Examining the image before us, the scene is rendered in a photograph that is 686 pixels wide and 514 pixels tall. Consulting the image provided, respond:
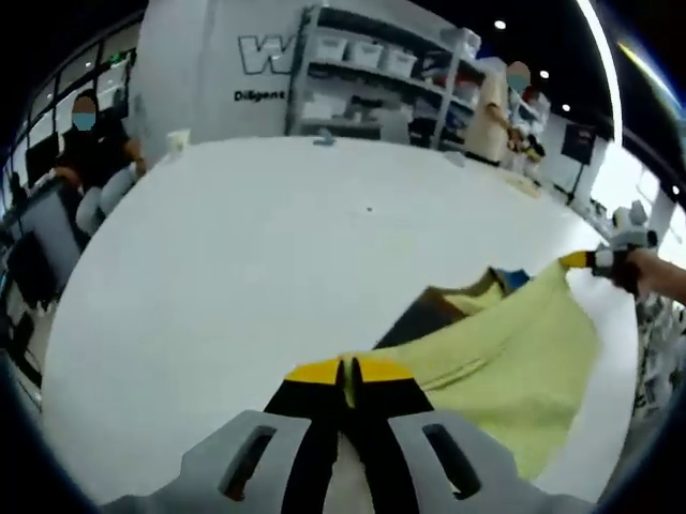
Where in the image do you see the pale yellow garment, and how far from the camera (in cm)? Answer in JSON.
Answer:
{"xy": [515, 359], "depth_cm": 14.9}

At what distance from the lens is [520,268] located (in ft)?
0.971

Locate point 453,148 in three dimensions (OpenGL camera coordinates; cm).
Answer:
(123.7, 127.2, -224.5)

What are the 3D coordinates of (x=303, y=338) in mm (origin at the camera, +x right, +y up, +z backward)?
(-34, -64, -169)

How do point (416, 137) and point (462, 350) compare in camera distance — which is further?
point (416, 137)

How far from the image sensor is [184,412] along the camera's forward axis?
0.326 feet

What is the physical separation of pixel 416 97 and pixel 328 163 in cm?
275.5

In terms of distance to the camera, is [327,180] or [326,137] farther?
[326,137]

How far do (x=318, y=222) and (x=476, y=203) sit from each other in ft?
1.335

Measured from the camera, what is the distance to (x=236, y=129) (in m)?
1.873

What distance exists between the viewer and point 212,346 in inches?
5.76

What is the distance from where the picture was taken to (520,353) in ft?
0.500

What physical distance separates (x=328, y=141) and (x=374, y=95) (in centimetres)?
217.4

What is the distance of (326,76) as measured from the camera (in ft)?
6.116

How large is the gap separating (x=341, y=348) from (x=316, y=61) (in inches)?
78.11

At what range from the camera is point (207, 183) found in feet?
1.182

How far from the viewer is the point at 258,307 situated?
184mm

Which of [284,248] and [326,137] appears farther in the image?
[326,137]

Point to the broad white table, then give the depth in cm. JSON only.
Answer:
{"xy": [268, 268], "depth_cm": 22.2}
